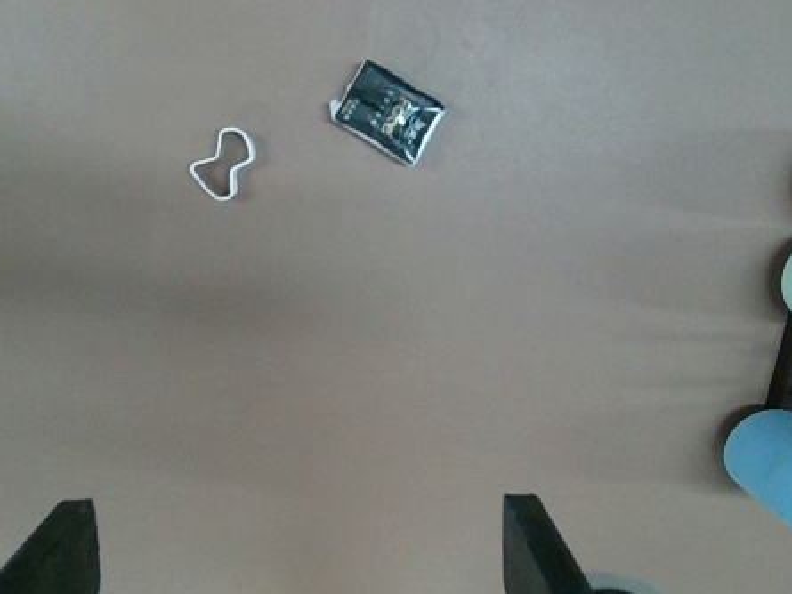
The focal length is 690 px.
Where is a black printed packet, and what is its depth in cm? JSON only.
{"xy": [383, 109], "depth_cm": 52.6}
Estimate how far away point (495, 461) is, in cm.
60.7
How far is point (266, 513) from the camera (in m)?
0.621
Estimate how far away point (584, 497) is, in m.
0.611
